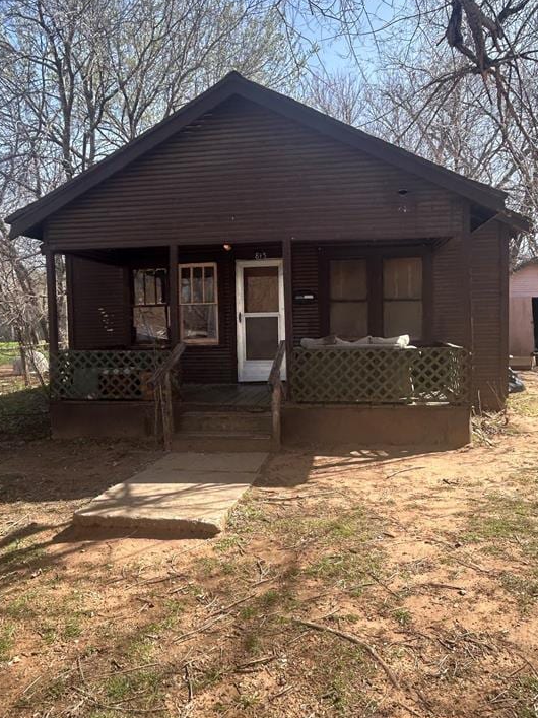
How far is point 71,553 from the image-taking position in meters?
4.38

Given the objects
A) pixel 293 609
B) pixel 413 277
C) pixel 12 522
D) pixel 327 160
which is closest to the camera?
pixel 293 609

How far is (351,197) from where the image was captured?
7933 mm

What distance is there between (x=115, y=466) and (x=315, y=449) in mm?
2661

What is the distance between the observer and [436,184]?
7639 mm

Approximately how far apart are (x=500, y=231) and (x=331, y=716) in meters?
9.58

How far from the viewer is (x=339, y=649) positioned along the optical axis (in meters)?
2.92

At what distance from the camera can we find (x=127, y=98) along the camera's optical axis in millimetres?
16872

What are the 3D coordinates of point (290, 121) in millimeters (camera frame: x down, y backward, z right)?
(-3514, -8091, 323)

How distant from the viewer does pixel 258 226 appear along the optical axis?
26.8 ft

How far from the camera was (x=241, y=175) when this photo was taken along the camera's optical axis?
8.22 metres

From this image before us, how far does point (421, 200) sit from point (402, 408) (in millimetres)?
2976

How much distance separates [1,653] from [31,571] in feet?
3.57

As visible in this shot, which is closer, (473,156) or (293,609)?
(293,609)

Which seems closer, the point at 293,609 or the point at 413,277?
the point at 293,609

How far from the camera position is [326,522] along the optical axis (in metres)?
4.81

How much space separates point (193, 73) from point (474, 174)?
365 inches

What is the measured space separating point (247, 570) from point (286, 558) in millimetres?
338

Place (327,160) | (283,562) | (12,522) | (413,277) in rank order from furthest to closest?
(413,277) → (327,160) → (12,522) → (283,562)

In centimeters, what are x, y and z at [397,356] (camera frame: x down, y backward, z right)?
(-3, -776, 181)

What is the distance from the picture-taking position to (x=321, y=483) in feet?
19.9

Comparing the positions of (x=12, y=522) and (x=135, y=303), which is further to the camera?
(x=135, y=303)

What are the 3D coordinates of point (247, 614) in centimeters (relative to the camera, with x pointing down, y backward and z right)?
(153, -330, -13)
